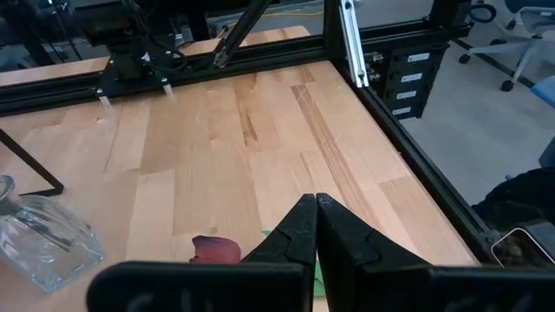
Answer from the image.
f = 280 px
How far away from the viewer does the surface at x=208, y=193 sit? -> The depth is 33.5 cm.
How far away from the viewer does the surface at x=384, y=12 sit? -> The depth is 274.2 cm.
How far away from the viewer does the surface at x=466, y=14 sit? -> The depth is 53.7 cm.
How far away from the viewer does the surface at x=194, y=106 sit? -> The depth is 46.2 cm.
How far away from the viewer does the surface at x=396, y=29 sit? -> The depth is 56.2 cm.
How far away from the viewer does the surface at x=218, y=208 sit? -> The depth is 32.0 cm.
